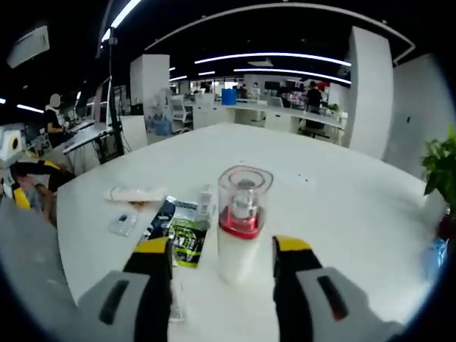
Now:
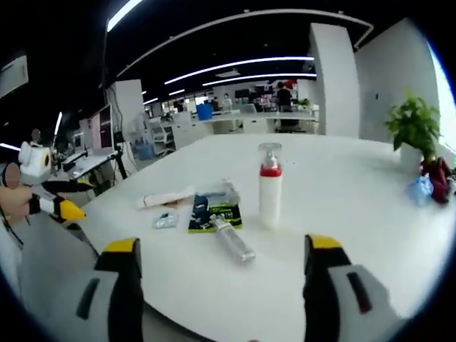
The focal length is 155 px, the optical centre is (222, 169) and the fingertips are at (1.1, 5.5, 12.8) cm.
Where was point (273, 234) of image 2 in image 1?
[232, 291]
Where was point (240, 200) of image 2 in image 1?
[209, 227]
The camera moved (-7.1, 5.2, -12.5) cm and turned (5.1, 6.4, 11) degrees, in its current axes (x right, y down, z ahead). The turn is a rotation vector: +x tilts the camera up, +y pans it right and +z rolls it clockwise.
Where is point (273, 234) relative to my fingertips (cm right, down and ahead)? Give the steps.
In image 1: (232, 291)
Lens distortion: too large to triangulate
Depth by eye ≈ 26.9 cm
Right of the camera ≈ 9.9 cm
Down from the camera ≈ 12.7 cm
From the fingertips = (right, down, depth) - fingertips = (9.9, 12.7, 26.9) - (1.1, 5.5, 12.8) = (8.8, 7.2, 14.1) cm
Between the fingers? no
